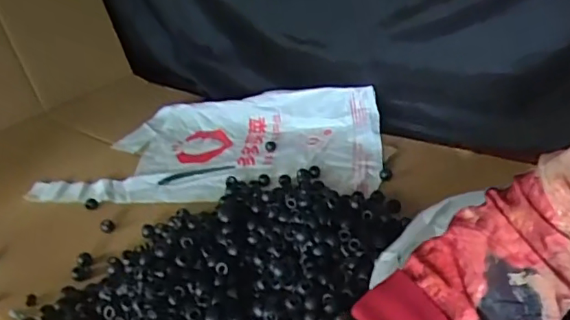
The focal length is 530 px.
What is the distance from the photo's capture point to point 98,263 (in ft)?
1.914

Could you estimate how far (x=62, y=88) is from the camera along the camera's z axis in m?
1.124

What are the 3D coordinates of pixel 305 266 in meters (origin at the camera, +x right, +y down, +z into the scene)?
(0.020, 0.101, 0.509)

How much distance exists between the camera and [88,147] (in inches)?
31.98

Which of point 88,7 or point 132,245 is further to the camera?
point 88,7

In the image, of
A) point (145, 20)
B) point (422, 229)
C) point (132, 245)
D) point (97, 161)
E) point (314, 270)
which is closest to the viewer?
point (422, 229)

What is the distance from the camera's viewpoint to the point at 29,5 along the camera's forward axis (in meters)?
1.048

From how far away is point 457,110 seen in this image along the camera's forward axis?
2.320ft

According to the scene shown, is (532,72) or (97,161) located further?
(97,161)

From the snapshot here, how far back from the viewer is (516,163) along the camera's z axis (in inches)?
25.80

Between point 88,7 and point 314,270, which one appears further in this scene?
point 88,7

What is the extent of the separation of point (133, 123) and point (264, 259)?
20.39 inches

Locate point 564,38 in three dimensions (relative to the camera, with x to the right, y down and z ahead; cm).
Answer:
(30.8, -13.4, 58.9)

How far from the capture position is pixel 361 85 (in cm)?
76.6

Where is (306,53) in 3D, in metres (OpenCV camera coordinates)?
(0.032, -0.157, 0.785)

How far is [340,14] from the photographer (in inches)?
30.70

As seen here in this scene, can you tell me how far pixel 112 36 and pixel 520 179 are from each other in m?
0.905

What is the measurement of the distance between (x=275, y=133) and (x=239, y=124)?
0.204 feet

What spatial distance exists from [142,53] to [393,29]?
1.805 ft

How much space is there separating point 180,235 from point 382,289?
279 mm

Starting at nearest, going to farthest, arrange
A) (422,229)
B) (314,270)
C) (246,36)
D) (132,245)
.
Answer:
1. (422,229)
2. (314,270)
3. (132,245)
4. (246,36)

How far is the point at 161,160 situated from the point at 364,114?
298 mm

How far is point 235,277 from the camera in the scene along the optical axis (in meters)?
0.517
